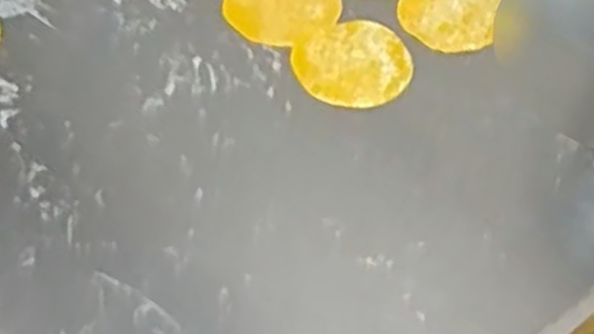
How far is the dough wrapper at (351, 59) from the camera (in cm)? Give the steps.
Edge pixels: (290, 64), (413, 64)
Actual size ≈ 9.6 cm
Size in pixels = 413 − 290 = 123 px
Focal length ≈ 890 px
Distance from the camera = focal length × actual size / size in pixels = 890 × 9.6 / 123 = 69.5 cm
